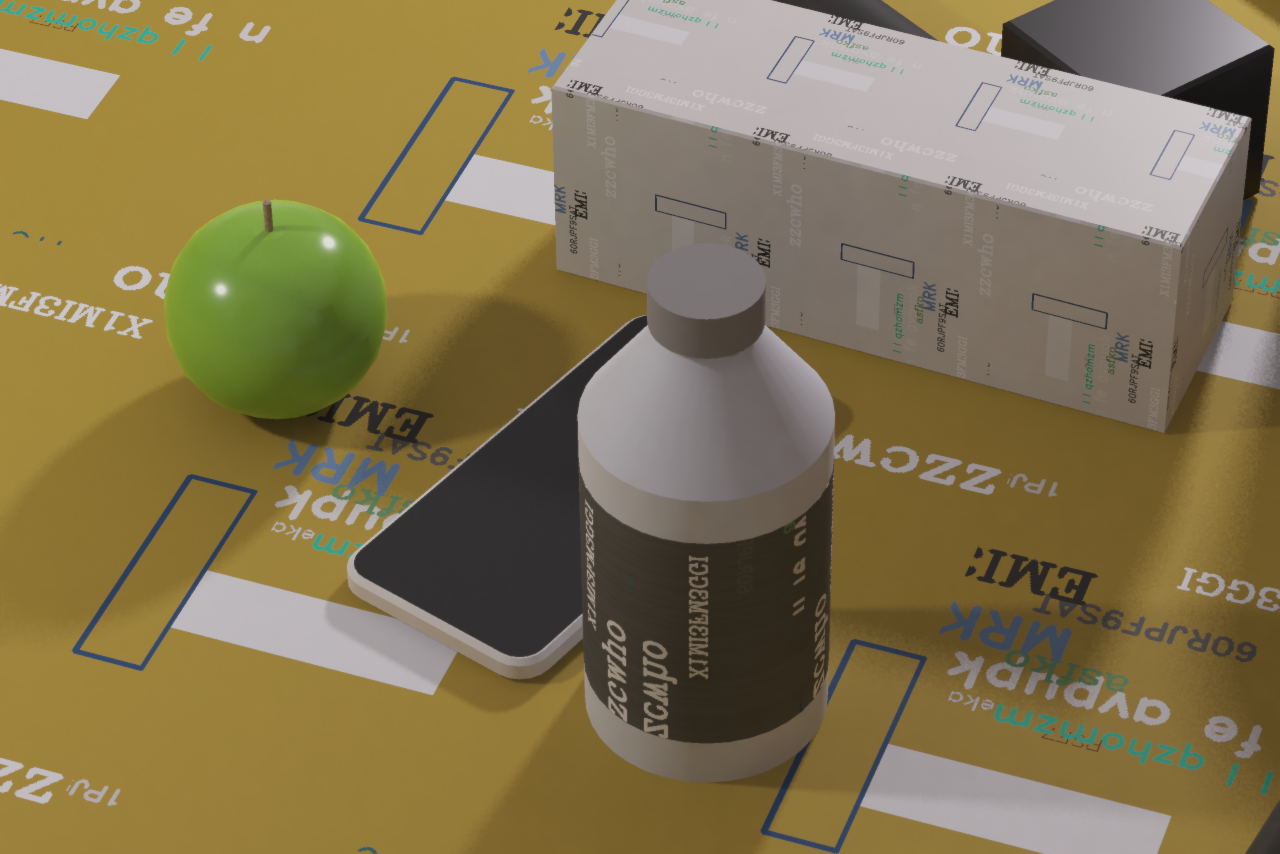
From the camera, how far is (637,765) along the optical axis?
3.864 feet

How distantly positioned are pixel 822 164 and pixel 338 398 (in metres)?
0.156

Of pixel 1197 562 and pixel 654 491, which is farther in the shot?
pixel 1197 562

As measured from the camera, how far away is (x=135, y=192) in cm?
136.6

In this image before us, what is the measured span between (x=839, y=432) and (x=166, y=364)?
20.2 centimetres

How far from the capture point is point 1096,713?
1.191 meters

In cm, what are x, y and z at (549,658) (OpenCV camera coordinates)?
(-2.5, 6.4, 120.2)

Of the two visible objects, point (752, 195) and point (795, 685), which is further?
point (752, 195)

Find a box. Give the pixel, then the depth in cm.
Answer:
[909, 195], 125.8 cm

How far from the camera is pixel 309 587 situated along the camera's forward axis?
4.041 ft

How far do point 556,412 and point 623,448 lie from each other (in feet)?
0.537

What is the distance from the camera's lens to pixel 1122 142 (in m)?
1.265

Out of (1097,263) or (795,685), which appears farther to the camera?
(1097,263)

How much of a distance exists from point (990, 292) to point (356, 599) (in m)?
0.205

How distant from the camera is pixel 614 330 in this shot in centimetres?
131.4

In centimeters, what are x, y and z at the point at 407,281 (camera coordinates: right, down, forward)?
(-7.1, -4.4, 133.2)

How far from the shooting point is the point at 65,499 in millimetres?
1260

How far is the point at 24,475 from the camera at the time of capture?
1268 mm
